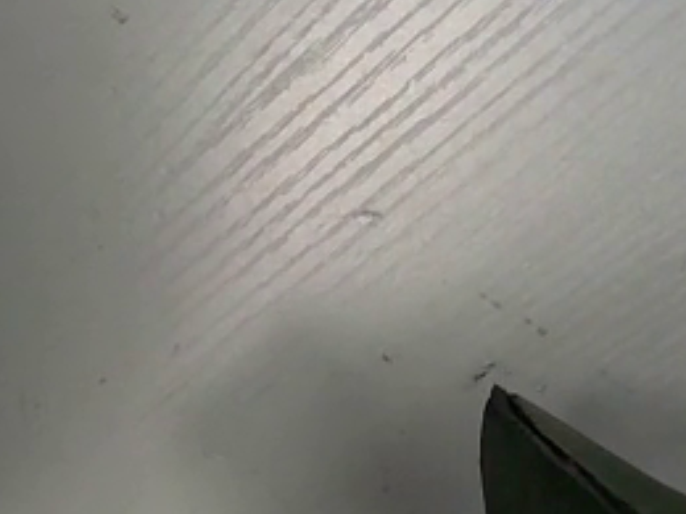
| pixel 497,288 depth (from camera) | 19.4cm |
| pixel 457,6 distance from viewpoint | 19.2cm |
| pixel 241,336 camera depth | 20.8cm |
| estimated depth of pixel 637,56 | 18.5cm |
| pixel 257,449 distance from lens | 21.0cm |
